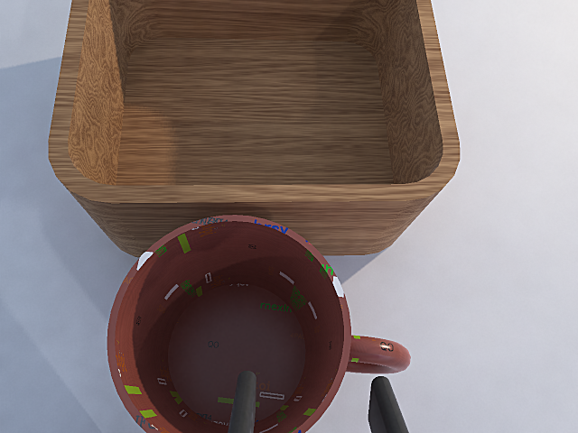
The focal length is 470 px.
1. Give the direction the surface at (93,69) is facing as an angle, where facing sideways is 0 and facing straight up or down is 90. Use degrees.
0
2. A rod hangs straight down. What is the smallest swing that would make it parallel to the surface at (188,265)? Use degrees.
2
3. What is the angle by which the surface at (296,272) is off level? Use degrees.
88
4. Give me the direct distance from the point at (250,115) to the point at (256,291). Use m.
0.109
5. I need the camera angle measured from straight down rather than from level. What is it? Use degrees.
22
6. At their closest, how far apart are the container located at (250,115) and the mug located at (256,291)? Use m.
0.009
